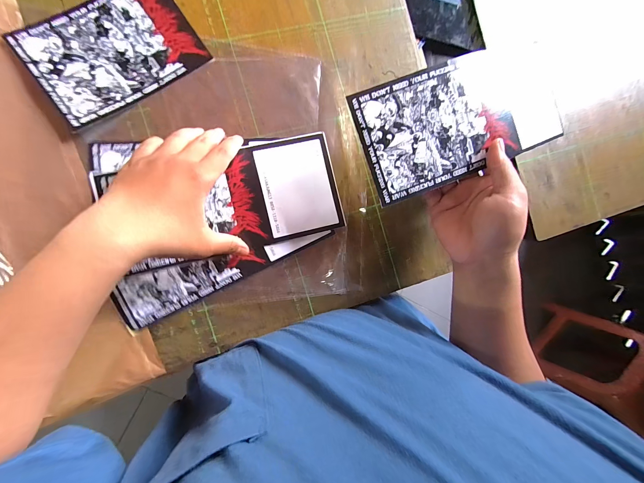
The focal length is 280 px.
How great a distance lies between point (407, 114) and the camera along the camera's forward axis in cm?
23.9

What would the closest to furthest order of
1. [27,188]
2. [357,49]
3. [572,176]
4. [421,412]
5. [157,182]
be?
[421,412]
[157,182]
[27,188]
[357,49]
[572,176]

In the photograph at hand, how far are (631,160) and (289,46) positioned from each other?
0.48 meters

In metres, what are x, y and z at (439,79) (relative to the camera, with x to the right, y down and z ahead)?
(0.102, -0.141, 0.240)

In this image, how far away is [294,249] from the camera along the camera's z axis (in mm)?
292

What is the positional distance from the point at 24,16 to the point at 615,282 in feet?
8.18

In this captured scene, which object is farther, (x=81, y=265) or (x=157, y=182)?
(x=157, y=182)

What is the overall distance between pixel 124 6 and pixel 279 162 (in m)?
0.21

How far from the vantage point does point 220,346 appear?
0.28 meters

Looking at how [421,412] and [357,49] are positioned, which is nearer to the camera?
[421,412]

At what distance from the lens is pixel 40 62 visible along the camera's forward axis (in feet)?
0.82

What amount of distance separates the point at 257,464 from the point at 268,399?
0.136 ft

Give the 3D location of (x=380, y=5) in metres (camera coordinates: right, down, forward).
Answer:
(0.066, -0.267, 0.313)

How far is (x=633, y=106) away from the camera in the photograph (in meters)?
0.38

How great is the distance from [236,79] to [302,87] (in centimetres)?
6.9

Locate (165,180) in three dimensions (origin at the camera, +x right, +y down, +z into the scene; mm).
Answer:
(-114, -45, 201)

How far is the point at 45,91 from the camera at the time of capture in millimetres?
249

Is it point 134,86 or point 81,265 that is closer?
point 81,265

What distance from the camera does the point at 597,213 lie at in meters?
0.36

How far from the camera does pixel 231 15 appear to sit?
0.29 meters

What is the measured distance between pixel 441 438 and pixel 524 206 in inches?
7.18

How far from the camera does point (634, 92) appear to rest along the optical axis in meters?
0.39

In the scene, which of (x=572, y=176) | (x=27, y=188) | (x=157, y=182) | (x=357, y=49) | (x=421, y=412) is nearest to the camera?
(x=421, y=412)
